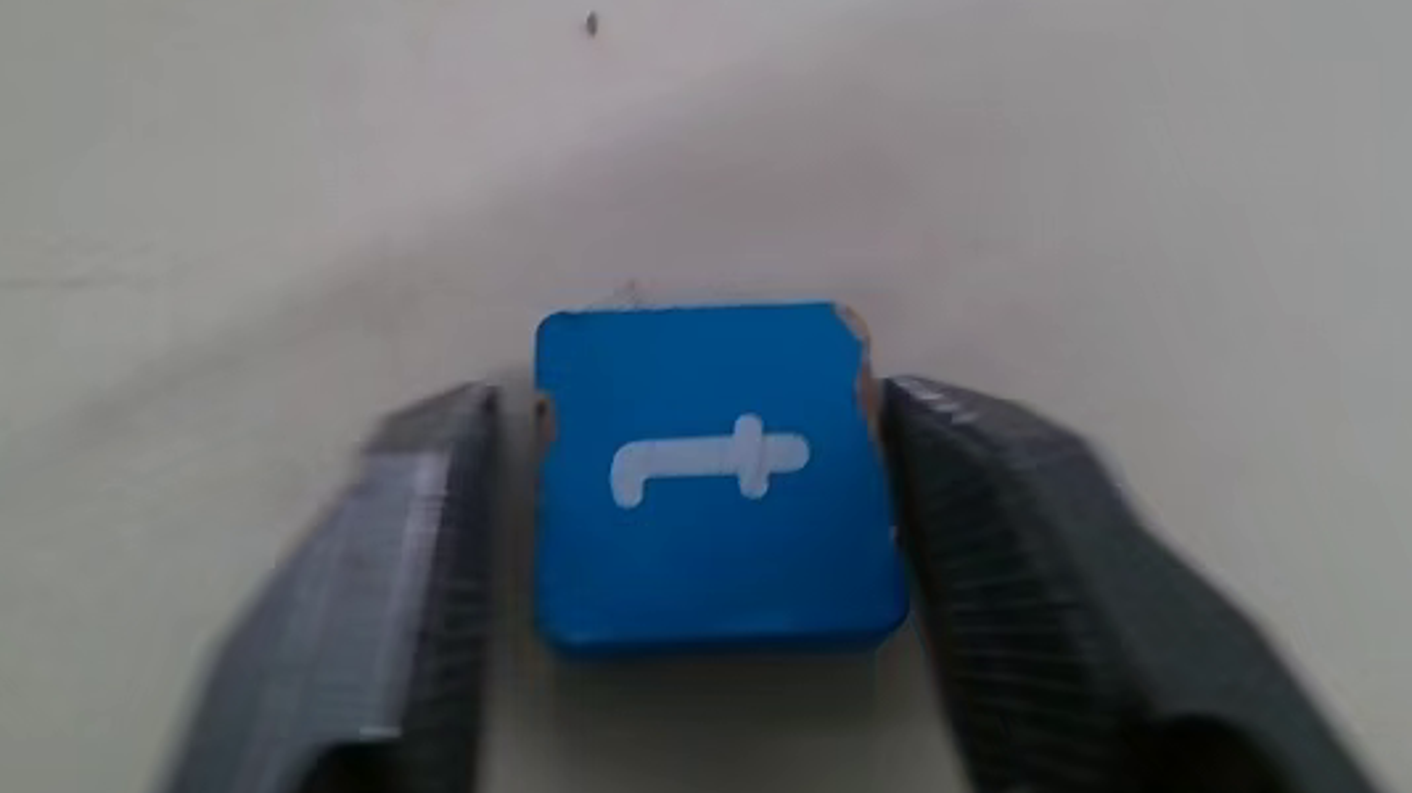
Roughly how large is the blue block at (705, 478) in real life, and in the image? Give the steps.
Actual size ≈ 3.0 cm
Endpoints: (540, 483), (884, 474)
Size in the image = sqrt((884 - 540)^2 + (483 - 474)^2) = 344 px
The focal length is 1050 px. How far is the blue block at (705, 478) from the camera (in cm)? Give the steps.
Depth = focal length * actual size / size in the image = 1050 * 3.0 / 344 = 9.2 cm
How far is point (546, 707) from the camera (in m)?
0.097
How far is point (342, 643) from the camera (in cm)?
6.3
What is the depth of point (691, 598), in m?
0.086
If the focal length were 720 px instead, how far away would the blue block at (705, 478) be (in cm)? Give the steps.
Depth = focal length * actual size / size in the image = 720 * 3.0 / 344 = 6.3 cm
